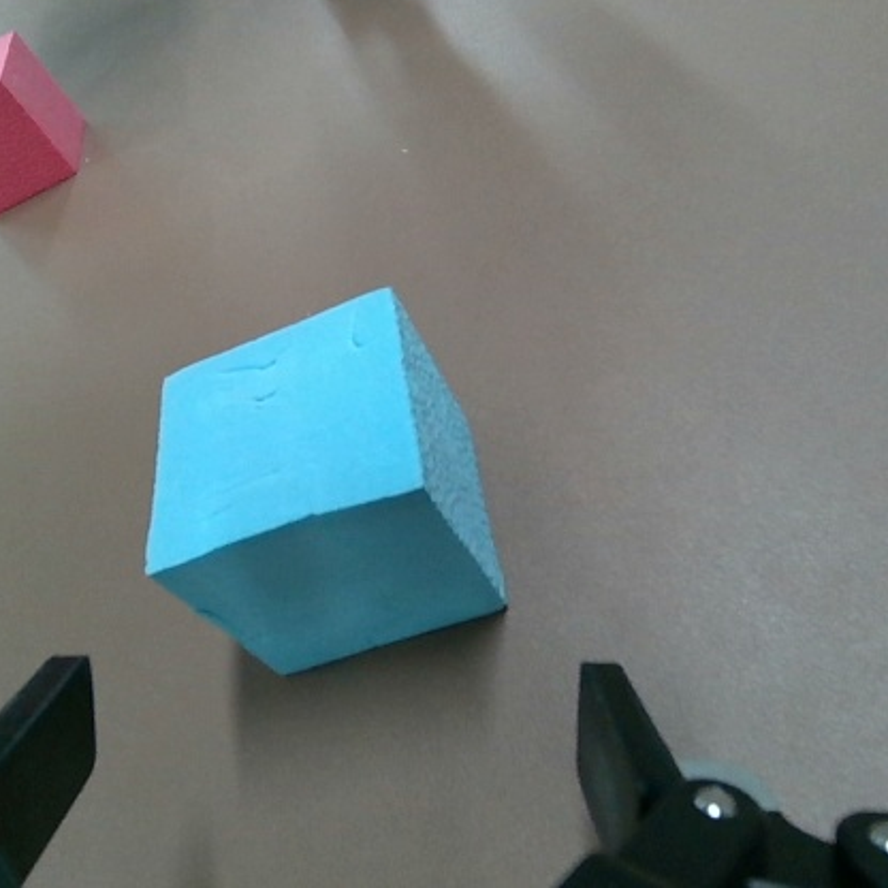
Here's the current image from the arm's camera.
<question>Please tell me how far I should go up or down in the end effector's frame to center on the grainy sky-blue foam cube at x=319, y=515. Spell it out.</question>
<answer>up three centimetres</answer>
